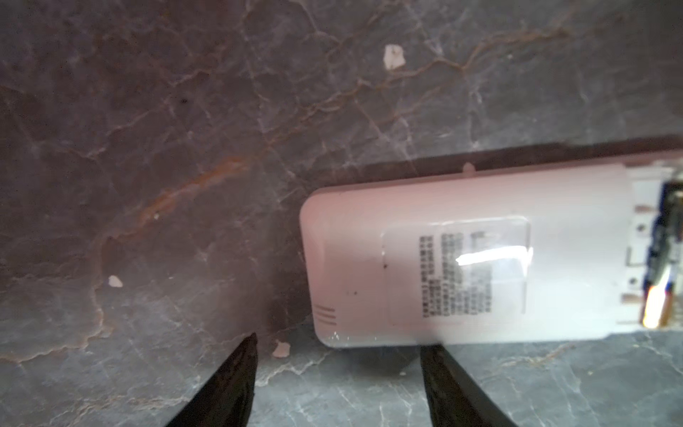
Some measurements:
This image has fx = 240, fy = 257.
Is the point at (284,404) or is the point at (360,311) the farther one from the camera?
point at (284,404)

Is the point at (471,41) or is the point at (190,204) the farther one from the camera?
point at (190,204)

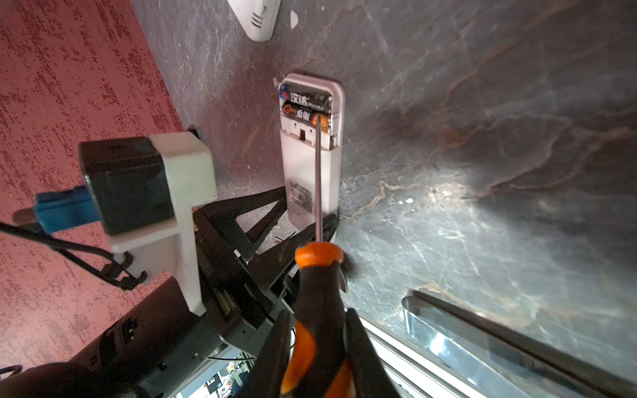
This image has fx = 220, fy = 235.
Is the point at (430,280) or is the point at (381,57) the farther one from the camera?
point at (430,280)

Is the point at (213,110) or is the point at (183,220) the farther one from the camera?
point at (213,110)

